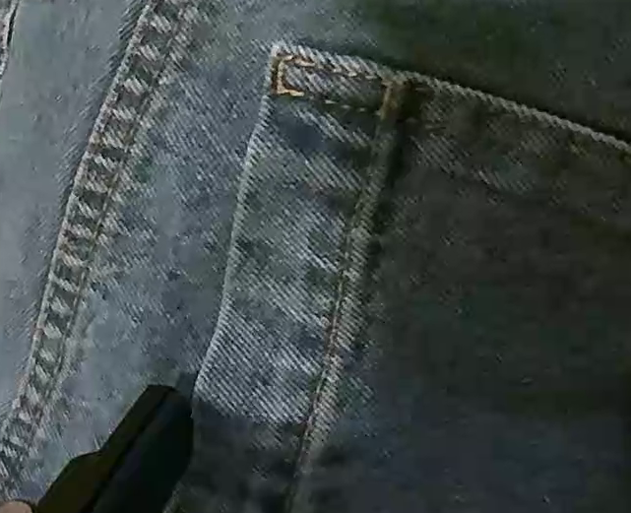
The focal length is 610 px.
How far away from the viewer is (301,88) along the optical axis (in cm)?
10.5

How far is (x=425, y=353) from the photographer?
0.102 m

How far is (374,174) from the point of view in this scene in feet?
0.335

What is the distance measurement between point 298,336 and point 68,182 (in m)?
0.064

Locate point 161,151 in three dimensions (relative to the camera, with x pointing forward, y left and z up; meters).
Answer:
(0.117, 0.031, 0.021)

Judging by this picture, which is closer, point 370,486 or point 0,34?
point 370,486

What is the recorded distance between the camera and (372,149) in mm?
102

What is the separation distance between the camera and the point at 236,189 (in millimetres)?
111

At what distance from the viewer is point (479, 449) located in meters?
0.100

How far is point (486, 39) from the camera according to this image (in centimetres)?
9.4

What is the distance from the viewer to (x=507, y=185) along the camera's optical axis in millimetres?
97

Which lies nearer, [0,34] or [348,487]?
[348,487]

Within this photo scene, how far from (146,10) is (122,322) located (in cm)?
6.5

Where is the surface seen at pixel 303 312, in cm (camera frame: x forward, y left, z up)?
(10.8, 0.2, -1.0)

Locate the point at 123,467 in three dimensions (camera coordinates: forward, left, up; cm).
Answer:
(9.0, 3.2, -3.4)

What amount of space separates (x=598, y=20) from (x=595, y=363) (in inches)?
2.36

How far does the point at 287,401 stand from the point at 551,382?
0.156ft

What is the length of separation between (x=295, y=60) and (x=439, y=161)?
0.106 feet

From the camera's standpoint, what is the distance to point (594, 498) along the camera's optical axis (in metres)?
0.094

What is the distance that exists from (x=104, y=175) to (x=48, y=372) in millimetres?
48
